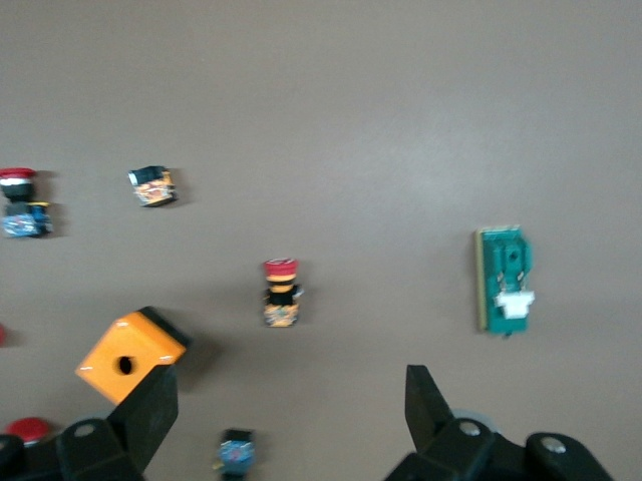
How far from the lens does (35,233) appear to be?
44.2 cm

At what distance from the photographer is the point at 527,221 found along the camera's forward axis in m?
0.46

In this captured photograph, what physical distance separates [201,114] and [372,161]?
20.7cm

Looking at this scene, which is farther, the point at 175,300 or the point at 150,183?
the point at 175,300

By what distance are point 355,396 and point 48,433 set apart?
1.253 feet

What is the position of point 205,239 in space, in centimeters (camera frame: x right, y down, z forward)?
(-14.1, -0.6, 46.1)

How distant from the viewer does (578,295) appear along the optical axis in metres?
0.46

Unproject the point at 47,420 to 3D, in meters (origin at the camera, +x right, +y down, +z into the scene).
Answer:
(-0.343, 0.219, 0.479)

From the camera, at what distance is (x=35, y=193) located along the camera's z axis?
18.03 inches

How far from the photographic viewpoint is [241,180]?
1.497 feet

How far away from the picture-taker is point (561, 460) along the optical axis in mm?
91

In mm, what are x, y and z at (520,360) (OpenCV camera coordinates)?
(238, 140, 469)

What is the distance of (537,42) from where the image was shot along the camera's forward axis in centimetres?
44.3

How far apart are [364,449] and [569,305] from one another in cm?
30.5

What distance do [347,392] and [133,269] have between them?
11.74 inches

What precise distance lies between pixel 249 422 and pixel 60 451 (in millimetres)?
417

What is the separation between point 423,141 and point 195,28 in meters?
0.29

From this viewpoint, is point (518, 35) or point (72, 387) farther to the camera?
point (72, 387)

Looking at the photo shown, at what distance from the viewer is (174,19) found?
1.455ft

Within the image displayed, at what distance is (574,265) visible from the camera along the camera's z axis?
0.46m
